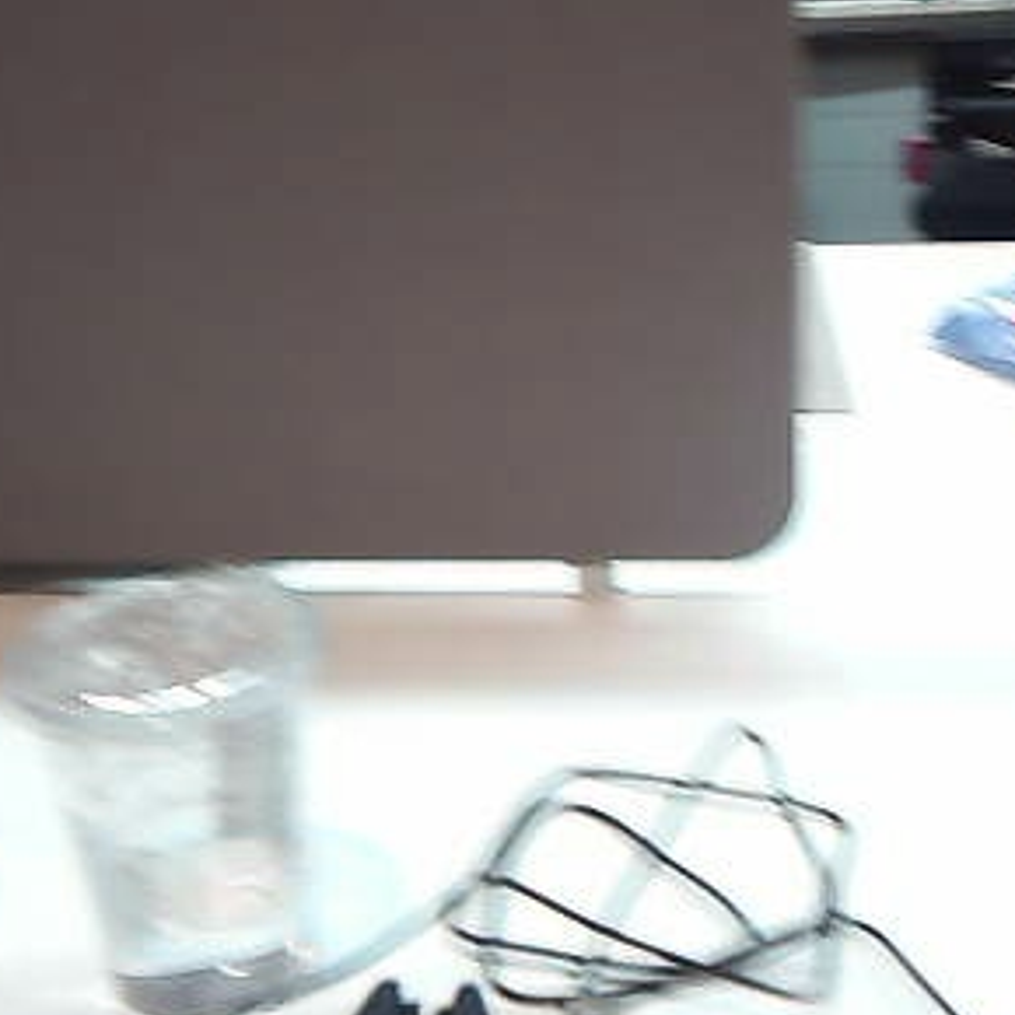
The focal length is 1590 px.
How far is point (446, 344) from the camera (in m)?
0.743
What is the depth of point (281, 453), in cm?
77.4
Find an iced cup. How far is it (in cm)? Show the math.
Pixel: (173, 792)
Endpoints: (130, 583), (279, 987)
Apparent size = √((279 − 130)² + (987 − 583)²) = 431 px
Physical size ≈ 14.0 cm
Distance from the camera = focal length × physical size ÷ apparent size = 1590 × 14.0 ÷ 431 = 51.6 cm
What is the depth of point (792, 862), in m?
0.579
